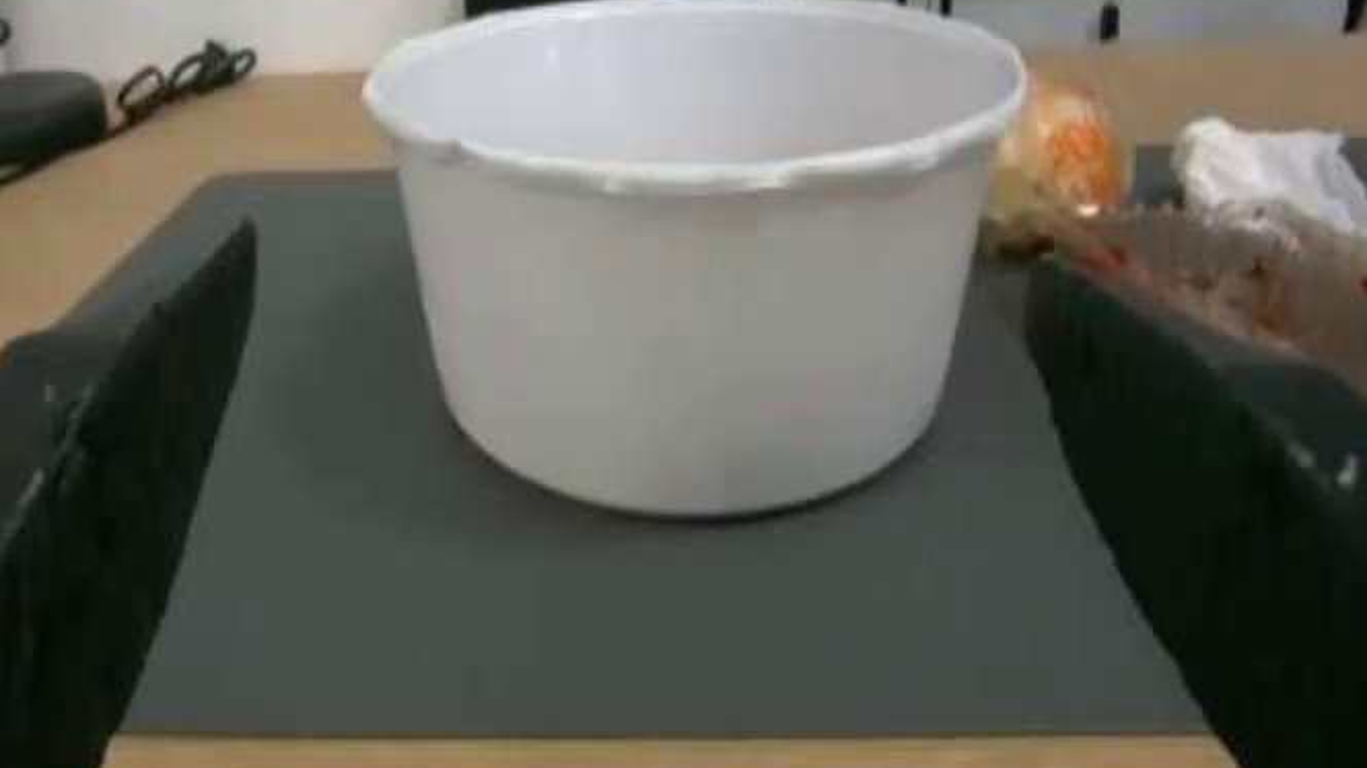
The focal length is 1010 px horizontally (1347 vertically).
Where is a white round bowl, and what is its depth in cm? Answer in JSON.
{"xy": [694, 211], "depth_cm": 26.0}
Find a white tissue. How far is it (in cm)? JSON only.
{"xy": [1221, 165], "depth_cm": 46.1}
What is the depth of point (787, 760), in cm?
24.5
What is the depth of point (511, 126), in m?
0.433
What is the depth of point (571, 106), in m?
0.449
